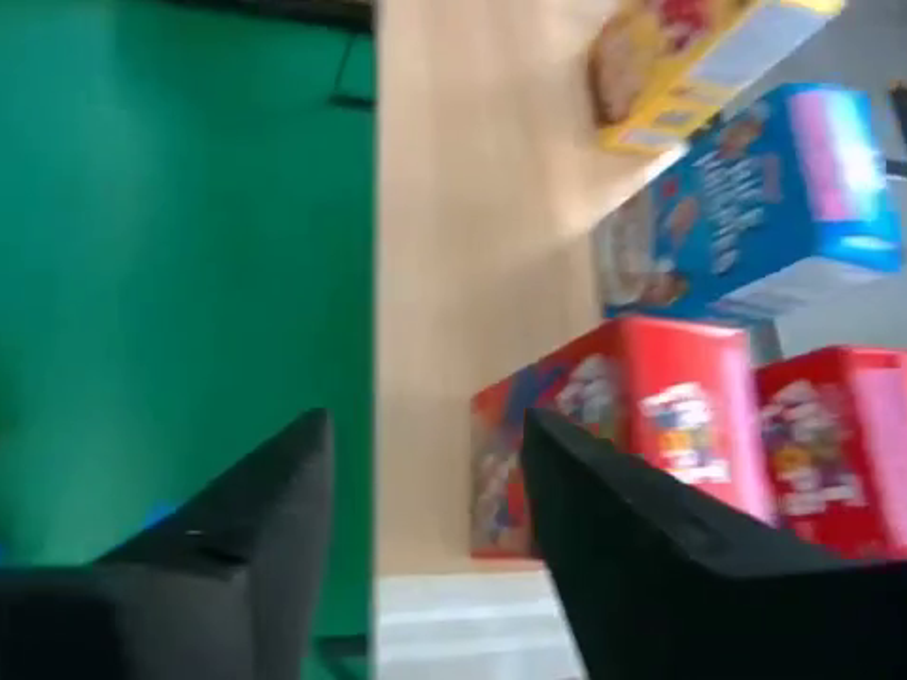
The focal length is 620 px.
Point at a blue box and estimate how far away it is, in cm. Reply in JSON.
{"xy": [758, 227], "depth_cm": 23.5}
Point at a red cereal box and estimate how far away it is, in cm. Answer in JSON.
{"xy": [872, 473], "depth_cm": 18.9}
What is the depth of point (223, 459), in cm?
39.2
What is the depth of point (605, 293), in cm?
32.2
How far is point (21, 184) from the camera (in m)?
0.409
